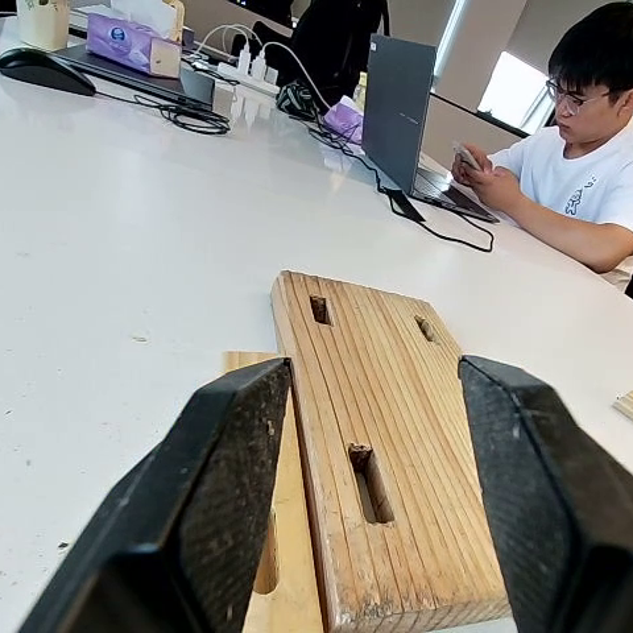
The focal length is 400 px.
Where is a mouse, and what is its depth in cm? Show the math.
Position in the image: (46, 69)
Opposite edges: (43, 86), (51, 54)
Apparent size = sqrt((51 - 43)**2 + (86 - 54)**2) = 33 px
True size ~ 4.3 cm
Depth = focal length * true size / apparent size = 400 * 4.3 / 33 = 52.1 cm
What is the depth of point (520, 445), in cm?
6.8
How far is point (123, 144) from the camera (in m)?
0.444
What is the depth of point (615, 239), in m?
0.856
